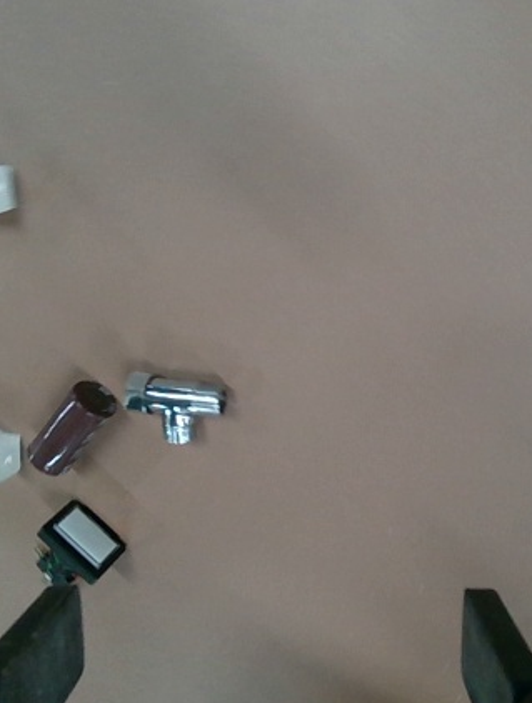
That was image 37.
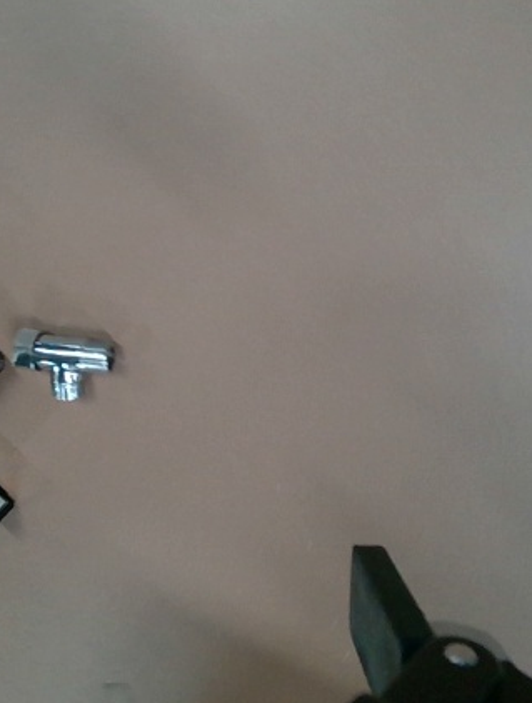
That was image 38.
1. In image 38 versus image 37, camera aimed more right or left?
right
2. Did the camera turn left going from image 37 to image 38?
no
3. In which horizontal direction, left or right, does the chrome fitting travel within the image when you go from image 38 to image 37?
right
